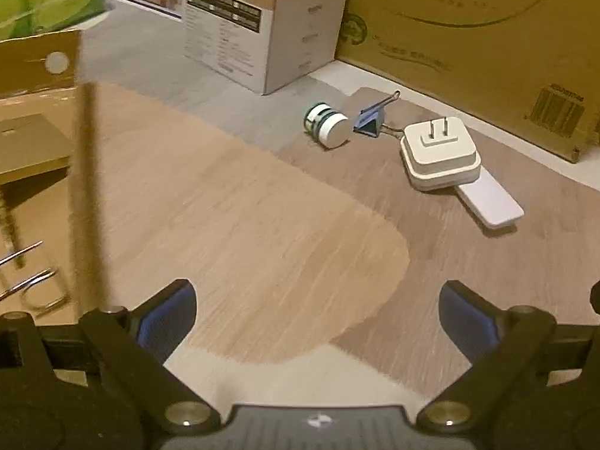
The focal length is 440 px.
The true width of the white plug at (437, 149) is six centimetres.
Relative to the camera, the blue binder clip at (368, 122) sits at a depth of forty-one centimetres.
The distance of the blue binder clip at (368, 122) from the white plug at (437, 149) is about eight centimetres.
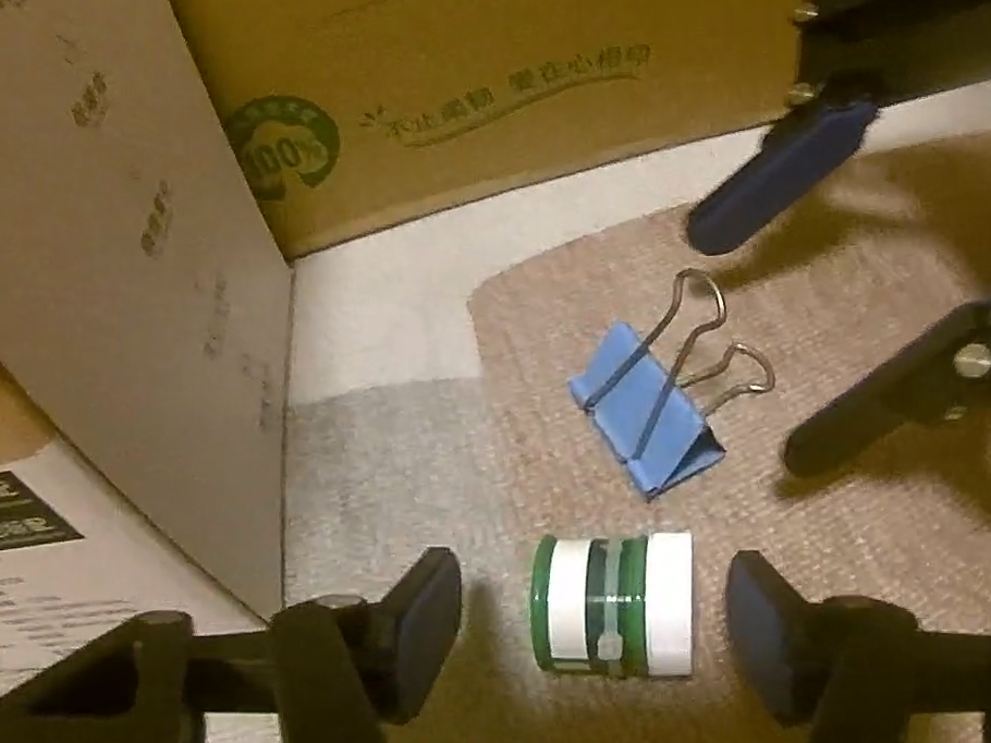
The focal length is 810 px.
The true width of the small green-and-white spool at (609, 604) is three centimetres.
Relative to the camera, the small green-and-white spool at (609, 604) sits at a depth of fifteen centimetres.
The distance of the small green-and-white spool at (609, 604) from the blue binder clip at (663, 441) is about five centimetres.
